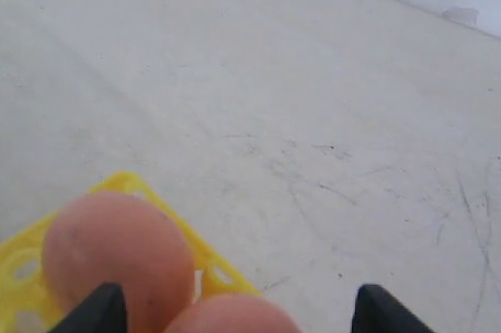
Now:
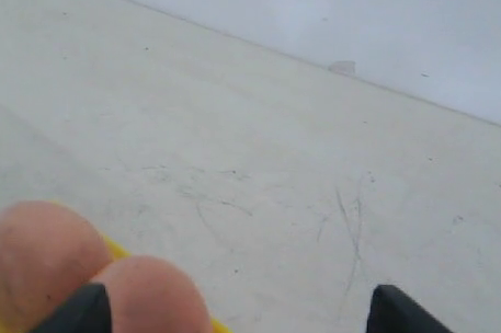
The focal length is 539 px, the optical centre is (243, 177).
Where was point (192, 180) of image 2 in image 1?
[283, 154]
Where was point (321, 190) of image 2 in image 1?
[439, 177]
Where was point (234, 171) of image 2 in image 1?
[331, 146]
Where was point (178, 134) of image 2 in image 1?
[264, 95]
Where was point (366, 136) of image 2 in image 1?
[492, 109]
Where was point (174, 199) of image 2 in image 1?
[264, 178]
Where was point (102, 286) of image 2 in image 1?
on the gripper
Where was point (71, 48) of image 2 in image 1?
out of view
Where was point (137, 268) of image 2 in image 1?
[258, 323]
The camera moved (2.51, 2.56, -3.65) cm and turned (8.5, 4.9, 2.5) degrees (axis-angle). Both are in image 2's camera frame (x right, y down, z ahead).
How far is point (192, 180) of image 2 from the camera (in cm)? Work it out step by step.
Same point in image 1: (283, 154)
Lens distortion: small
Corrected for the turn = (283, 154) rotated by (-8.5, -4.9, -2.5) degrees = (238, 233)
Disparity in y = 233 - 180 = 53 px
Pixels from centre = 233 - 177 = 56 px
Depth = (focal length * move down - pixels from centre * move ahead) / disparity = (539 * 2.56 - 56 * (-3.65)) / 53 = (1379.84 - (-204.4)) / 53 = 1584.24 / 53 = 29.9 cm
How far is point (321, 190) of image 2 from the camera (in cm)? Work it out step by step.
Same point in image 1: (439, 177)
Lens distortion: small
Corrected for the turn = (439, 177) rotated by (-8.5, -4.9, -2.5) degrees = (391, 249)
Disparity in x = 391 - 321 = 70 px
Pixels from centre = 391 - 243 = 148 px
Depth = (focal length * move right - pixels from centre * move ahead) / disparity = (539 * 2.51 - 148 * (-3.65)) / 70 = (1352.89 - (-540.2)) / 70 = 1893.09 / 70 = 27.0 cm
